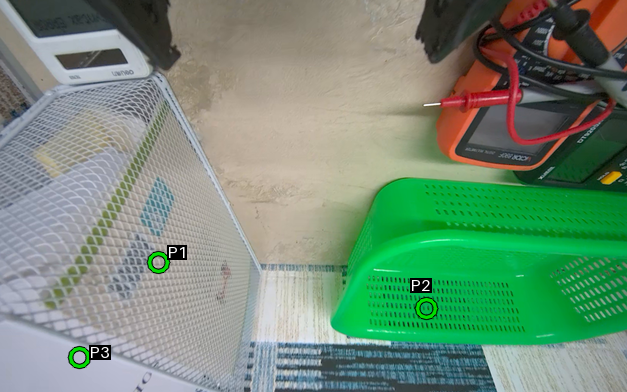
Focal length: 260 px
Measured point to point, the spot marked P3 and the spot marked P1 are 69 mm apart.
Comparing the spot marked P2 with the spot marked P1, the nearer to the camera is the spot marked P1.
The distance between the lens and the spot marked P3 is 156 mm.
